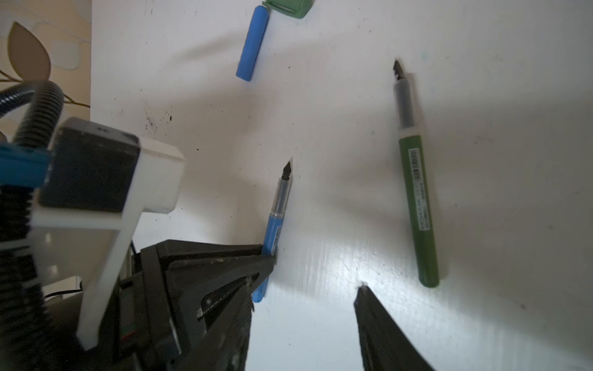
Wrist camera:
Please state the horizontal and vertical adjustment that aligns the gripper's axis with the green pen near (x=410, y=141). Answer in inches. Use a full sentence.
The alignment correction needed for the green pen near (x=410, y=141) in the gripper's own frame is 2.4 inches to the right and 2.1 inches up.

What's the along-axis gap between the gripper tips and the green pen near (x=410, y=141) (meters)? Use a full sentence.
The green pen near (x=410, y=141) lies ahead of the gripper tips, along the gripper axis, by 0.051 meters.

